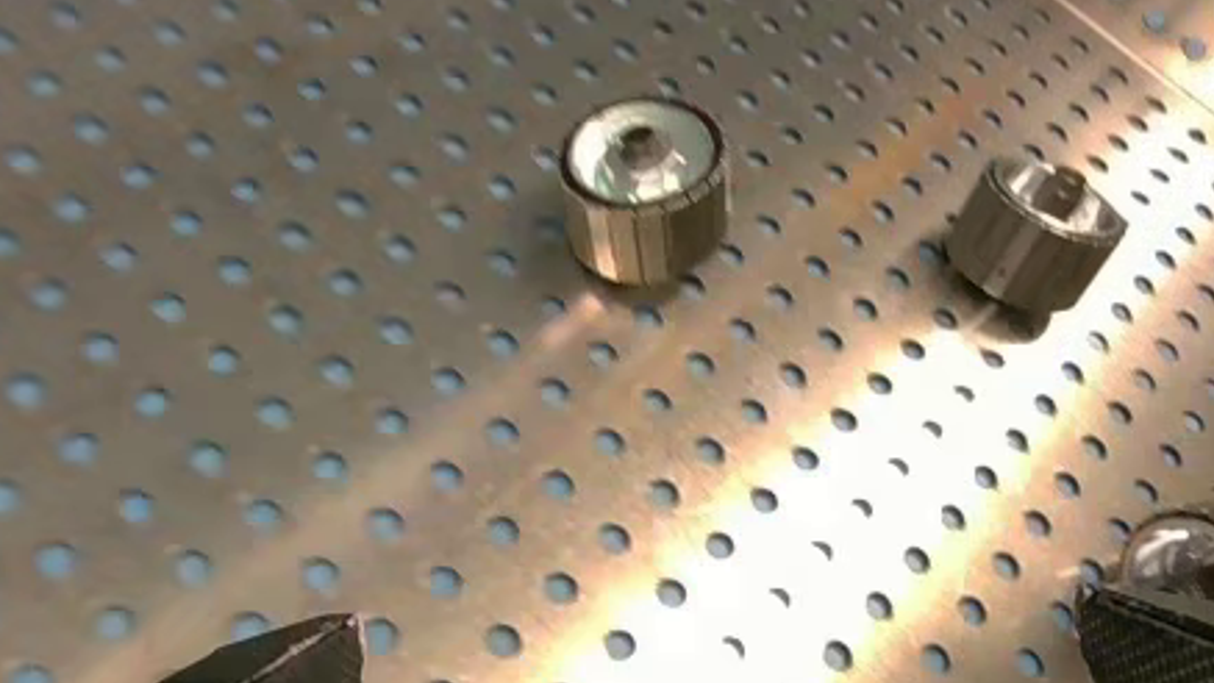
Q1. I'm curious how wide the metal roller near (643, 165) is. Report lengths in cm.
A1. 4.0 centimetres

